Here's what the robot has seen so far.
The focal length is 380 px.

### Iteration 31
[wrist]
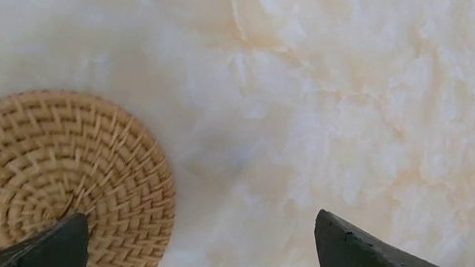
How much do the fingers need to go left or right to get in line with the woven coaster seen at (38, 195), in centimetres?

6.3 to the left


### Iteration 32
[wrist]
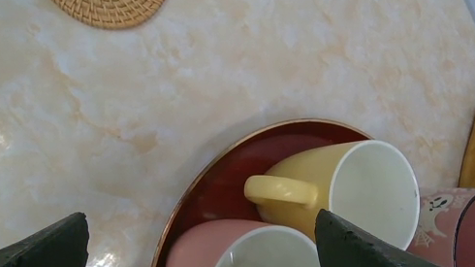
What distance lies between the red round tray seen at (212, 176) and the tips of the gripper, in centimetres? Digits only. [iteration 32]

14.6

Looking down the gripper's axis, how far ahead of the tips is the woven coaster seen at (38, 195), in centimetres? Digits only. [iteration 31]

0.5

